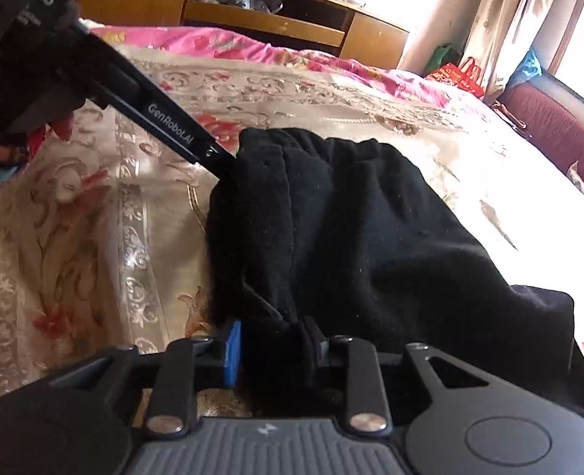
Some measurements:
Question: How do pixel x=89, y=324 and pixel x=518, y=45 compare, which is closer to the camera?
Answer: pixel x=89, y=324

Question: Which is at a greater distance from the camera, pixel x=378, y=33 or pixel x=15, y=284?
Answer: pixel x=378, y=33

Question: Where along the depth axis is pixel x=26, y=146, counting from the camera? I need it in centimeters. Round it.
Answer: 14cm

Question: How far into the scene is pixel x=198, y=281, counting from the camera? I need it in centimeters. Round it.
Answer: 18cm

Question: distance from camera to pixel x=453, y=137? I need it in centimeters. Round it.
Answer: 53cm

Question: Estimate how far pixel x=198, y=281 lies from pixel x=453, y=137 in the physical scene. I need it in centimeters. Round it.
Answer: 52cm

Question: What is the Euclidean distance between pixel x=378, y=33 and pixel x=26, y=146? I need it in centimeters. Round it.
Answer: 147cm

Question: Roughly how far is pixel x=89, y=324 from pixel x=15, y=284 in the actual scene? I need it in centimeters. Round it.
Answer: 7cm

